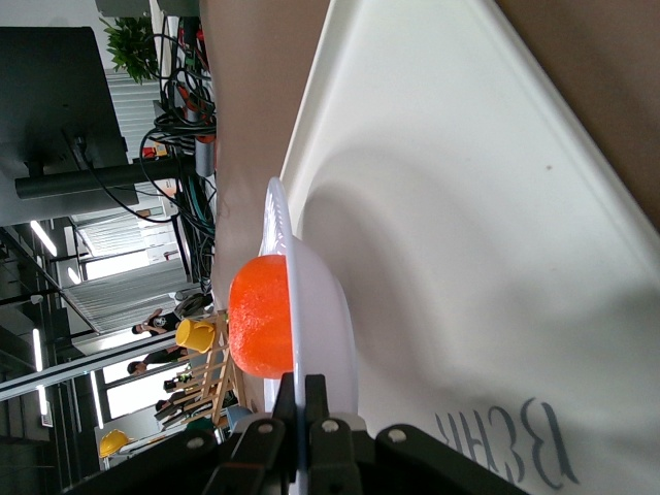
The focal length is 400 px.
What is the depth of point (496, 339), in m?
0.14
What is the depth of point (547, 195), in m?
0.11
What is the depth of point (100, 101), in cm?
68.3
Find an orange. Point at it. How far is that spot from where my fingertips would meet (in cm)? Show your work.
Where the fingertips would meet: pixel (306, 394), depth ≈ 16.4 cm
Orange: pixel (260, 317), depth ≈ 19.3 cm
Forward = object depth - fingertip depth = 19.3 - 16.4 = 2.9 cm
Right of the fingertips ≈ -2.4 cm
Down from the fingertips ≈ -2.7 cm
Straight-line distance = √(forward² + right² + down²) = √(2.9² + (-2.4)² + (-2.7)²) = 4.6 cm
